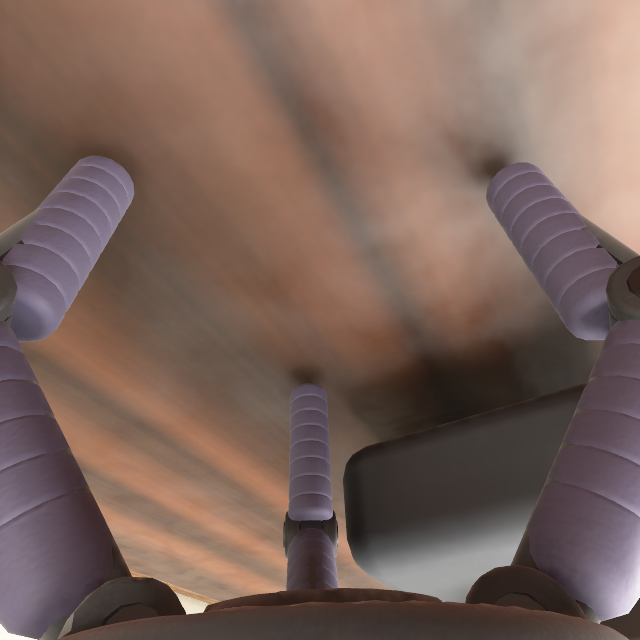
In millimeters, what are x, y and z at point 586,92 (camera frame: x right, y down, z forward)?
(62, -53, 102)

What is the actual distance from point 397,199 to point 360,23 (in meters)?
0.043

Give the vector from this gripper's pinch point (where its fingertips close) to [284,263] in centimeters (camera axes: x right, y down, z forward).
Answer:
(-0.8, -0.4, 0.5)

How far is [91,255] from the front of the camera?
3.38 inches

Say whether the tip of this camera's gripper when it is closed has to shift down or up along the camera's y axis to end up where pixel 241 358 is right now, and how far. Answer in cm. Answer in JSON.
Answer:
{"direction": "down", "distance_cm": 2.8}

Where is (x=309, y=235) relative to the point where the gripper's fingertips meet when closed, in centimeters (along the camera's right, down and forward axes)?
(0.0, -1.1, -0.2)

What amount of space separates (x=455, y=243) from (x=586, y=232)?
0.049 metres

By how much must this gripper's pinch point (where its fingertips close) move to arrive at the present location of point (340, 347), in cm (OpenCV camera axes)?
(1.0, 2.4, 3.3)

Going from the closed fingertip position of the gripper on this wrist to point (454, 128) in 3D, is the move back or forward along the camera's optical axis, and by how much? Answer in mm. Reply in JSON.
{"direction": "back", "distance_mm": 22}

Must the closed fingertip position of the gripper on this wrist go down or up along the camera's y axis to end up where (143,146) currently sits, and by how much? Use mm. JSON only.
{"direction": "up", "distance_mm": 29}

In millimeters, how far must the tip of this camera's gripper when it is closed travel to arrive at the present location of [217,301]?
35

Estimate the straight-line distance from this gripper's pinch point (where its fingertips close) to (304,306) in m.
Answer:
0.020

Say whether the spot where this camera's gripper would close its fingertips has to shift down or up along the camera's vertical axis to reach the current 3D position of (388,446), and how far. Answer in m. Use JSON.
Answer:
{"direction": "down", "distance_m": 0.059}

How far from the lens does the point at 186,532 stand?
284mm

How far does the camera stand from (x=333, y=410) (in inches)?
7.51

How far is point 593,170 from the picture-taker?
116mm

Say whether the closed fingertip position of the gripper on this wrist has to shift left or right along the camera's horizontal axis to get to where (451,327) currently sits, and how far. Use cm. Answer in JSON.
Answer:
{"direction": "right", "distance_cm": 4.9}

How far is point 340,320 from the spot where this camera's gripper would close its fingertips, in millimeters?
28

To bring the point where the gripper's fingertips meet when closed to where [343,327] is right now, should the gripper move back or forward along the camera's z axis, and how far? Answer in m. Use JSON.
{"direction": "forward", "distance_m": 0.025}

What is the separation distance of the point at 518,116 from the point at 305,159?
0.052 metres
